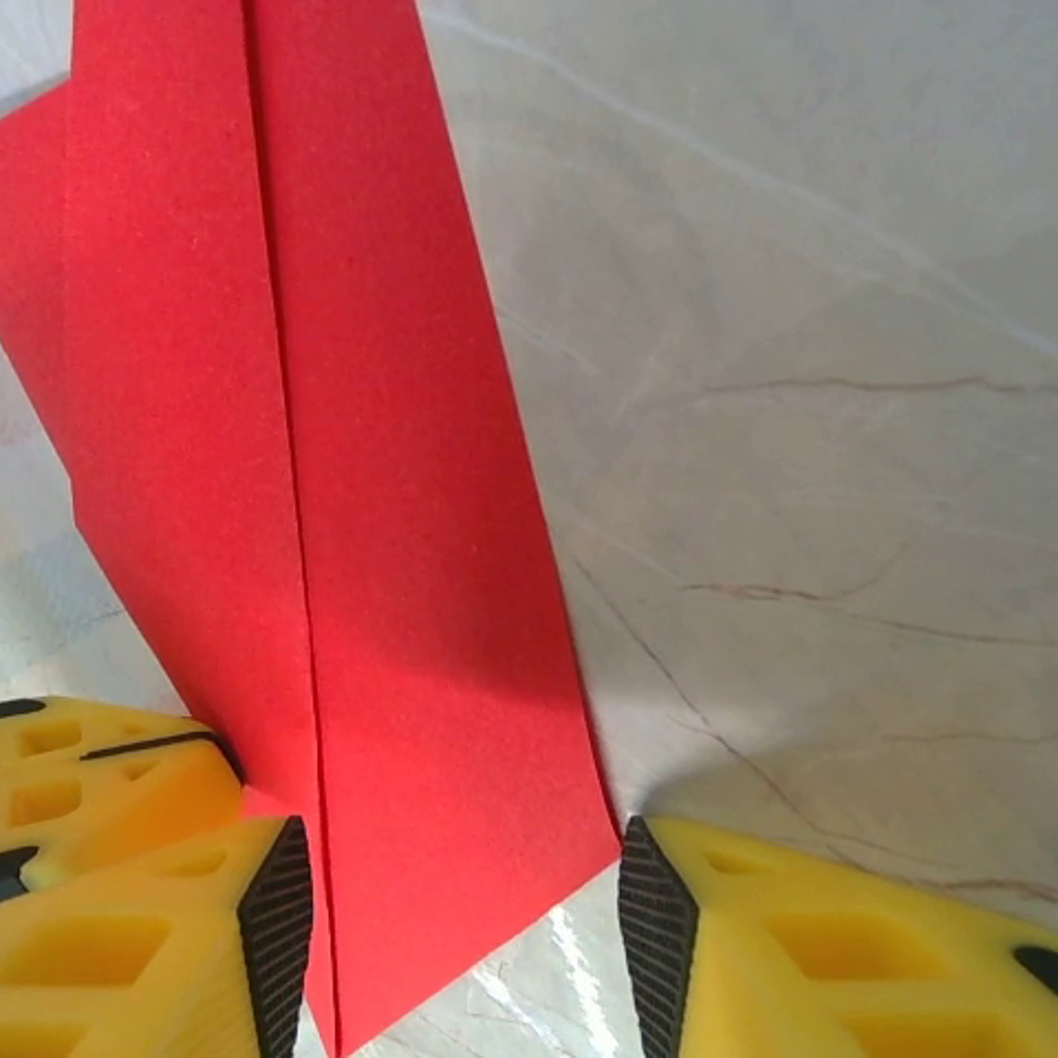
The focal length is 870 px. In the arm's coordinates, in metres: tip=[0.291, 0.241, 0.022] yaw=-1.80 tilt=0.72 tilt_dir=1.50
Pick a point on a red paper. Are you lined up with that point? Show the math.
Red paper: pixel (452, 772)
Going straight down, the gripper lands at: (530, 792)
Offset right in the image ≈ -0.011 m
Offset up in the image ≈ -0.005 m (measured parallel to the ground, though from here the point appears above the landing spot)
Image right, in the arm's axes = (cos(yaw), sin(yaw)) = (cos(-1.80), sin(-1.80)) = (-0.227, -0.974)
Image up, in the arm's axes = (-sin(yaw), cos(yaw)) = (0.974, -0.227)
Move = offset right · image right + offset up · image up = -0.011 · (-0.227, -0.974) + (-0.005) · (0.974, -0.227) = (-0.002, 0.012) m
Target = tip + move = (0.291, 0.241) + (-0.002, 0.012) = (0.289, 0.253) m
Length of the move = √((-0.002)² + 0.012²) = 0.012 m
Lined up (within 0.02 m)? 0.012 < 0.02, so yes
